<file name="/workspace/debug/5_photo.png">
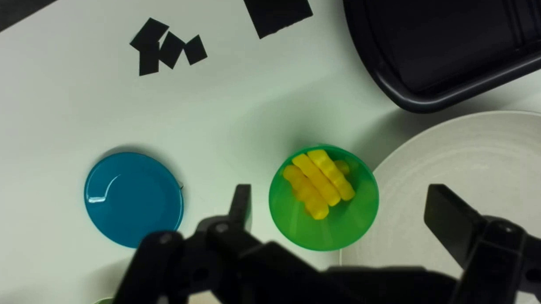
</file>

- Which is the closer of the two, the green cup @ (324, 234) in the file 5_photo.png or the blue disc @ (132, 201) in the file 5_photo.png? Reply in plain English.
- The green cup is in front.
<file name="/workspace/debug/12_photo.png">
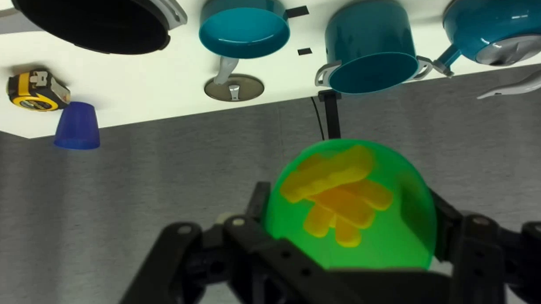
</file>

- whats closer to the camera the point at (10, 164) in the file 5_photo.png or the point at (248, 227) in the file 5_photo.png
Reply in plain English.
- The point at (248, 227) in the file 5_photo.png is closest.
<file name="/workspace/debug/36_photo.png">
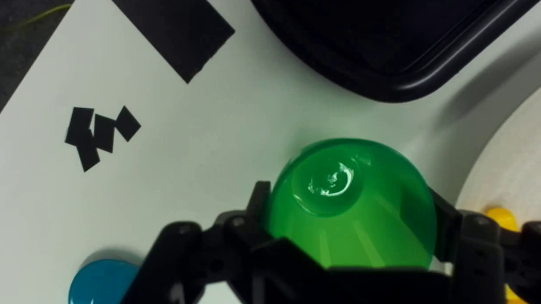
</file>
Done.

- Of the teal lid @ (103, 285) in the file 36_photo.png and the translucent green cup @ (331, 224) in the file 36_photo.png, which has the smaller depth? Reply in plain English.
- Closer: the translucent green cup
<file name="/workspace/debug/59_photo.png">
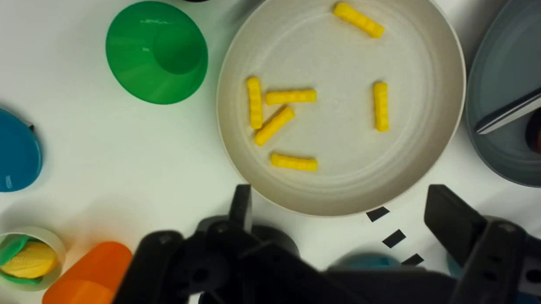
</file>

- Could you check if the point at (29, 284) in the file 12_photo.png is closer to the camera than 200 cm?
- Yes
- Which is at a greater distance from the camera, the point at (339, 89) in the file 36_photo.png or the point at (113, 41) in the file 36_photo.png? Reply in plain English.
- I think the point at (113, 41) in the file 36_photo.png.
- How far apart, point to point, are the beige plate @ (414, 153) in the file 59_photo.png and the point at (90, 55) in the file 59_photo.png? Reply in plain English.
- Somewhere around 35.7 cm.
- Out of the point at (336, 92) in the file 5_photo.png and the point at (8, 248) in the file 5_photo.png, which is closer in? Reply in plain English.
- It's the point at (336, 92) in the file 5_photo.png.
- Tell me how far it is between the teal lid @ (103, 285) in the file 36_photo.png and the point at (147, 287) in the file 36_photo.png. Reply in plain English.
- About 22.0 cm apart.
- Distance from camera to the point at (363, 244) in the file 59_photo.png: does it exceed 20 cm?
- Yes
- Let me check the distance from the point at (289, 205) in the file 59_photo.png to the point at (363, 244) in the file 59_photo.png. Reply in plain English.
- I'd say 13.1 cm.
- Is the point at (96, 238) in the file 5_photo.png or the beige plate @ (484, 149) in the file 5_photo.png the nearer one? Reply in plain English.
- The beige plate @ (484, 149) in the file 5_photo.png is the nearer one.
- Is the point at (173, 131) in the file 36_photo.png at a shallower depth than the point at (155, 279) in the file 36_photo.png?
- No
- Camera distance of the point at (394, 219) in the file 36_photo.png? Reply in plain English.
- It's 14.9 cm away.
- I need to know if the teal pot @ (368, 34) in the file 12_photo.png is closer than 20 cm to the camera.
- No
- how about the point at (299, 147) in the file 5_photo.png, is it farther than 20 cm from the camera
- Yes
